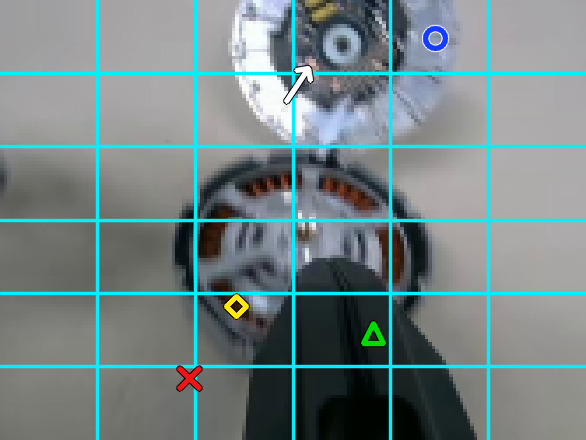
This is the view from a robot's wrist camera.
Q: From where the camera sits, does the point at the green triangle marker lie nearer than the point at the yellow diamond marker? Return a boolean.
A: true
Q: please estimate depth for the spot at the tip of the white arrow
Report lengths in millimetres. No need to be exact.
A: 178
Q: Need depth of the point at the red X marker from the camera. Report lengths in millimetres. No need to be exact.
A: 141
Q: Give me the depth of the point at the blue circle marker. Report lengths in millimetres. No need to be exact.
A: 172
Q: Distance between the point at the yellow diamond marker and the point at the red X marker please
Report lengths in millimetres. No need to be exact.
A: 31
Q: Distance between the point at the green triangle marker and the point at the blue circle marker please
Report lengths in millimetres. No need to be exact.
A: 148
